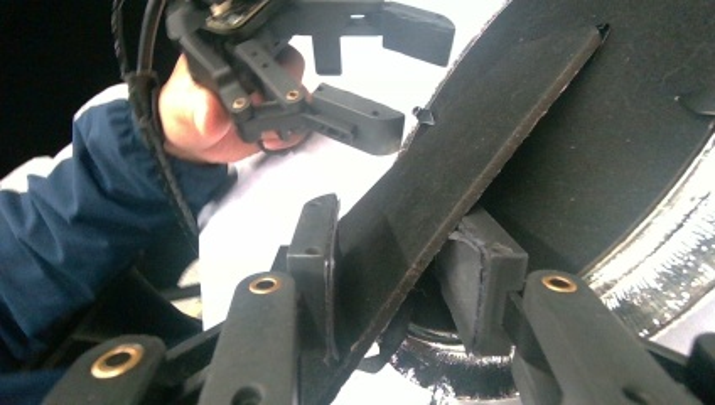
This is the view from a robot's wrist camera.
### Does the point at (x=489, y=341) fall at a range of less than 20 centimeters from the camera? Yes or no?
yes

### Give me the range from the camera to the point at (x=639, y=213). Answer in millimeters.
74

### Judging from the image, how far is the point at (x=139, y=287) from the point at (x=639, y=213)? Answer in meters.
0.383

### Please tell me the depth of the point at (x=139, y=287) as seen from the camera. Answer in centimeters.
34.2

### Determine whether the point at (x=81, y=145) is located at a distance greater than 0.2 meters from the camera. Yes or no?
yes

